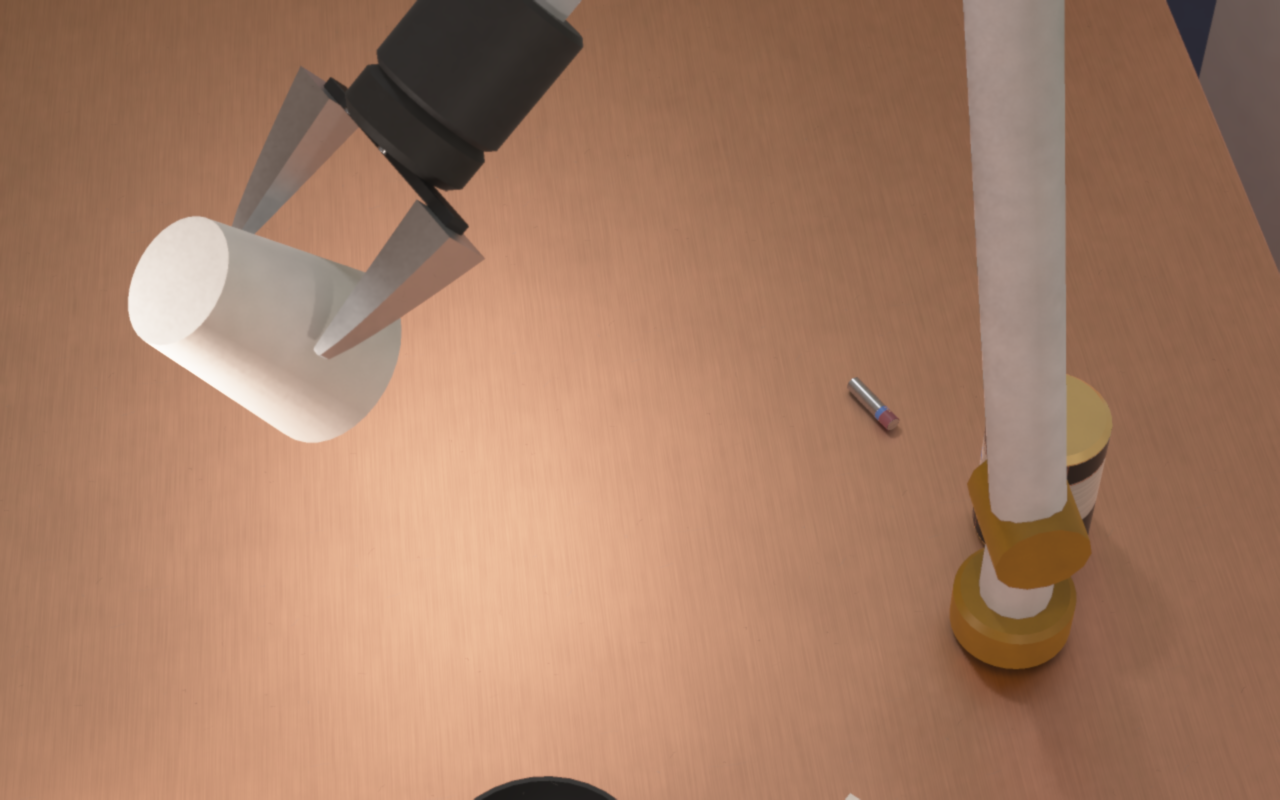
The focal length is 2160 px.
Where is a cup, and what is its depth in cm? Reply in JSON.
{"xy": [259, 326], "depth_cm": 96.3}
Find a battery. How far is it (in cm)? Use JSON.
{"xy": [873, 403], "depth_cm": 142.9}
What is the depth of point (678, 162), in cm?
159.4
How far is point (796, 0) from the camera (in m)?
1.707
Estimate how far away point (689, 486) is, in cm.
140.2
